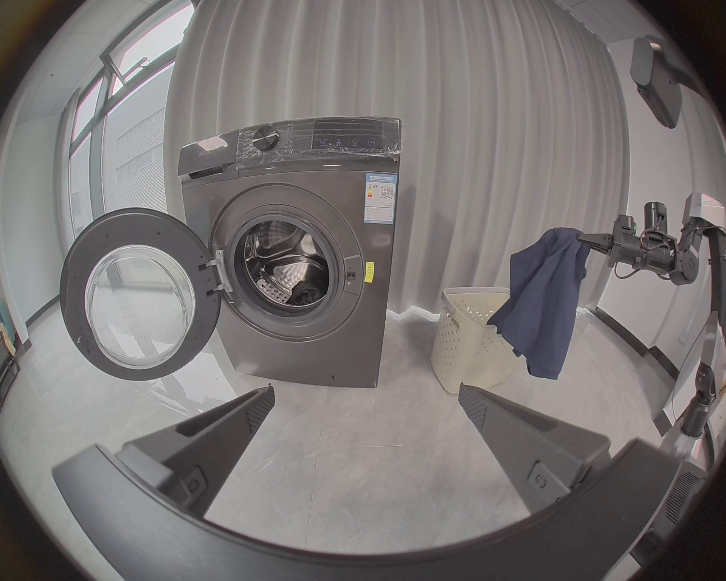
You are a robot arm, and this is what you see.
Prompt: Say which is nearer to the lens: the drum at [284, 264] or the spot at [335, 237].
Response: the spot at [335, 237]

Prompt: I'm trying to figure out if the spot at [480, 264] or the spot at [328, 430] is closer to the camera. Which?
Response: the spot at [328, 430]

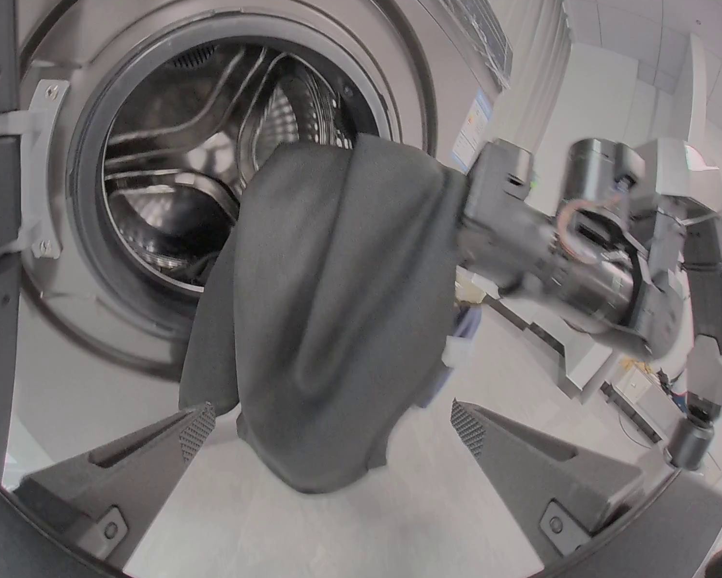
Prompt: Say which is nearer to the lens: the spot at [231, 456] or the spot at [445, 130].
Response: the spot at [445, 130]

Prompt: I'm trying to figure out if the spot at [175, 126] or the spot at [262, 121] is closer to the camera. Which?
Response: the spot at [175, 126]

